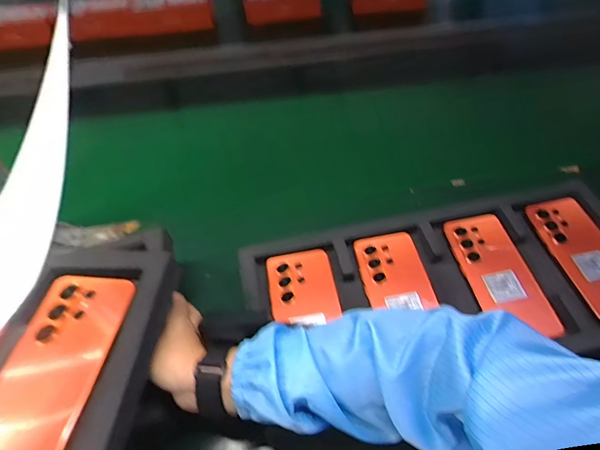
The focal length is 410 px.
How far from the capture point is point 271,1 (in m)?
0.995

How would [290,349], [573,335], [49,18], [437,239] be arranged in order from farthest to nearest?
1. [49,18]
2. [437,239]
3. [573,335]
4. [290,349]

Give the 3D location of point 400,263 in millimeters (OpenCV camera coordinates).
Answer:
(126, 49, 501)

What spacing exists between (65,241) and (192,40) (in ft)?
2.518

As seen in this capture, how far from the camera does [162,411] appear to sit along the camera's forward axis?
384 mm

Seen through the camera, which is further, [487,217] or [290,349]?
[487,217]

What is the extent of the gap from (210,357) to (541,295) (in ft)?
1.249

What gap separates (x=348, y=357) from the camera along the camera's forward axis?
12.78 inches

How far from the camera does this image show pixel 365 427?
33.9cm

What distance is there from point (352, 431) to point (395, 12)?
1000 millimetres

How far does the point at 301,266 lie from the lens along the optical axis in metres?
0.504

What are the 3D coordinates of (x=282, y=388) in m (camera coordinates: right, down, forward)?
(-0.014, 0.131, 0.326)

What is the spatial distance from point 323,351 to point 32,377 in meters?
0.681

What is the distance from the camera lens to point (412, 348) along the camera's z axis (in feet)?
1.030

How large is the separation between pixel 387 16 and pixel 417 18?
7.8 centimetres

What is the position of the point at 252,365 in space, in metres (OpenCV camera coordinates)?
(-0.039, 0.117, 0.340)

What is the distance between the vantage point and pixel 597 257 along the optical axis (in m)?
0.496

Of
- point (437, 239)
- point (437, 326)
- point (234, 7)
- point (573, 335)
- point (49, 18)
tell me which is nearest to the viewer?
point (437, 326)

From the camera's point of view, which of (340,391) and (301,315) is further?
(301,315)

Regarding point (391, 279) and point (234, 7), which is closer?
point (391, 279)

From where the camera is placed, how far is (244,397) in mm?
336

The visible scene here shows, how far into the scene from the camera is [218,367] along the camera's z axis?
34.8cm

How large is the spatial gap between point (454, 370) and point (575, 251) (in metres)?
0.337
